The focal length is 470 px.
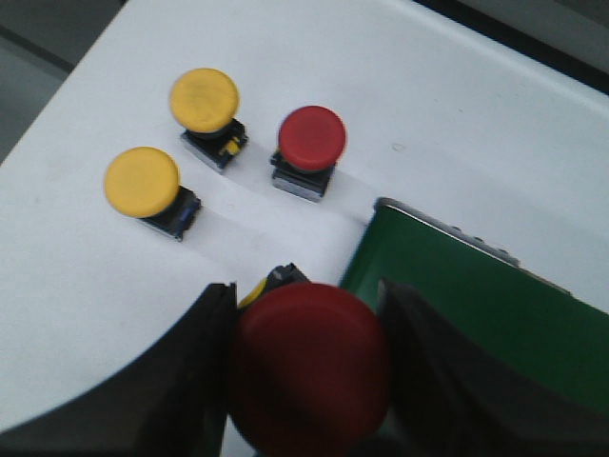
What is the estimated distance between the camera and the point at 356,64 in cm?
35.3

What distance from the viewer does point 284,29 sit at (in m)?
0.356

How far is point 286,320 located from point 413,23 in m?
0.322

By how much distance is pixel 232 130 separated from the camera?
0.957ft

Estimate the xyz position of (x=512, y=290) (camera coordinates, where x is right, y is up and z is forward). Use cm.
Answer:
(10.8, -4.4, 24.6)

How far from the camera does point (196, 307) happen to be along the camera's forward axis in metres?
0.106

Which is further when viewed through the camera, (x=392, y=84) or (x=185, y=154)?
(x=392, y=84)

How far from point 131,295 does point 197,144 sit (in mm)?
106

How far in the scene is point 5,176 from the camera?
313 mm

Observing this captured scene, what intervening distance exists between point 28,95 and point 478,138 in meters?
1.164

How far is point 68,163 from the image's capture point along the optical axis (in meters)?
0.319

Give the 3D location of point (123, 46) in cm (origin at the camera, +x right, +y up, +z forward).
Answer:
(-13.3, 11.8, 34.4)

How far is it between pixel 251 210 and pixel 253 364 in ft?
0.717

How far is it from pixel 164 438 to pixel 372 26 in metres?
0.349

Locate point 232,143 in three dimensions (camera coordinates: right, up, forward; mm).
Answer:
(-45, 40, 291)

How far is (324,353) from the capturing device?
104mm

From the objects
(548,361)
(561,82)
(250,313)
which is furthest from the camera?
(561,82)

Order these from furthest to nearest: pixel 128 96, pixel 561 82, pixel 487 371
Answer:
pixel 561 82, pixel 128 96, pixel 487 371

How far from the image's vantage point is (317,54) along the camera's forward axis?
353 millimetres

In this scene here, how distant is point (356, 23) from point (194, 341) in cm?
32.6

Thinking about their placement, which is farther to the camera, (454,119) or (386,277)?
(454,119)

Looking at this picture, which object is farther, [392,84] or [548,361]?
[392,84]

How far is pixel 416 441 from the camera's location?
0.304ft
